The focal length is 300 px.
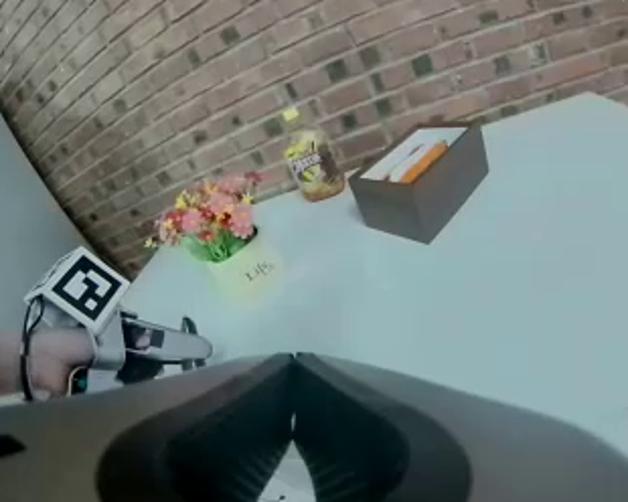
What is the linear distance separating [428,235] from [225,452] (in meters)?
0.39

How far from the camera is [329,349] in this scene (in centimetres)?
35.5

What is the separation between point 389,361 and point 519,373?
0.406 feet

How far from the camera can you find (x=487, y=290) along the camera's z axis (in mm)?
318

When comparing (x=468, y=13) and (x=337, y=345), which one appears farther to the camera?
(x=468, y=13)

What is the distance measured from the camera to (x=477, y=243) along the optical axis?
373 millimetres

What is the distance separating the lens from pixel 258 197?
2.644 feet

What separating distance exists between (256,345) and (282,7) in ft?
2.10

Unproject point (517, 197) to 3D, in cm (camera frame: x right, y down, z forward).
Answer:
(29.8, -7.1, 39.8)

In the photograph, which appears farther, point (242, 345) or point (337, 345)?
point (242, 345)

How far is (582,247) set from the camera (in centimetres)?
28.9

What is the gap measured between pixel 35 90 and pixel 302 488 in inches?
45.34

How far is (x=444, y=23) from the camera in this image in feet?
1.65

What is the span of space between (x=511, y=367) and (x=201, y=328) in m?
0.43

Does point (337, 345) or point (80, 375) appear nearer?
point (80, 375)

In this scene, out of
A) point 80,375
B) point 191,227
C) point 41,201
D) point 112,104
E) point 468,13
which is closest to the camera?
point 80,375

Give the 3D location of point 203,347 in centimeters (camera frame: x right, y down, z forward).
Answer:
(-12.4, 11.1, 33.4)

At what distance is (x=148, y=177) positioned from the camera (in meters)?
0.80

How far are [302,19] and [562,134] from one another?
562 millimetres

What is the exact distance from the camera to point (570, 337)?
23.5 cm

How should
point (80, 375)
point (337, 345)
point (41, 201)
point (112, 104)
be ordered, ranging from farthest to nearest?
point (41, 201) → point (112, 104) → point (337, 345) → point (80, 375)

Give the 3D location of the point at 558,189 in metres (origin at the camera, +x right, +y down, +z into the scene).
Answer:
(0.350, -0.078, 0.368)

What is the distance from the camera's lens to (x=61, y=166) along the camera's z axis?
80.6 centimetres
